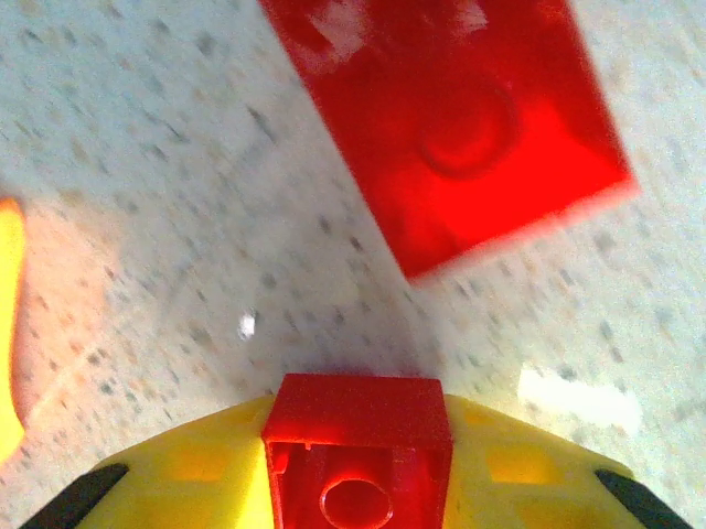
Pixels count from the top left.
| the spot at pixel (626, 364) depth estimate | 8.6 centimetres. |
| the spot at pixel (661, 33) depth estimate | 6.7 centimetres. |
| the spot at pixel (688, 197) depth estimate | 7.4 centimetres. |
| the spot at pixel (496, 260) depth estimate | 8.2 centimetres. |
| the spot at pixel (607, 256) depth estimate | 7.9 centimetres. |
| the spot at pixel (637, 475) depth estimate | 9.4 centimetres. |
